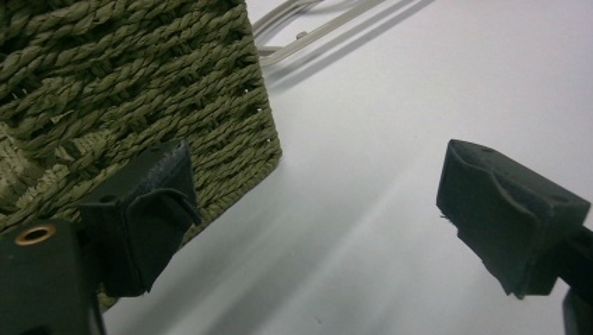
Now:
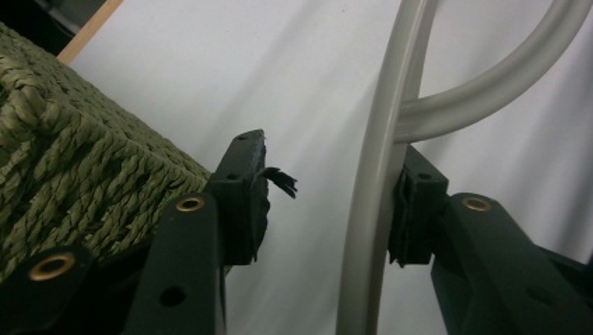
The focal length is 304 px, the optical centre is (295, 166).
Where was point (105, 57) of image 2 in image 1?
hidden
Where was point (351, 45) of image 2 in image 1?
[373, 59]
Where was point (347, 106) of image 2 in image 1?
[368, 94]
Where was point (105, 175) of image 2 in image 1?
[215, 7]
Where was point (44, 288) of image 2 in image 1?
on the gripper
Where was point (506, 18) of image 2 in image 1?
[494, 62]
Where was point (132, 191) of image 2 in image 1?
[221, 39]
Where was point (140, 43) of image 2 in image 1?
hidden
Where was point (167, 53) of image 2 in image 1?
hidden
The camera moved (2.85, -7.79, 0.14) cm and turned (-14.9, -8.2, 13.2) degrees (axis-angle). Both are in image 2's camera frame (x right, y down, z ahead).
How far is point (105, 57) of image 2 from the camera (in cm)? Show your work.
Match in image 1: hidden, so can't triangulate
Depth ~ 30.9 cm
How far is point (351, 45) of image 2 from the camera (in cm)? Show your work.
Match in image 1: (373, 59)
Lens distortion: small
With the camera's turn undone = (373, 59) rotated by (14.9, 8.2, -13.2) degrees = (395, -74)
Shift in y = -74 - 45 = -119 px
Pixels from centre = -74 - 166 = -240 px
Depth = (focal length * move down - pixels from centre * move ahead) / shift = (304 * (-7.79) - (-240) * 0.14) / (-119) = (-2368.16 - (-33.6)) / (-119) = -2334.56 / (-119) = 19.6 cm
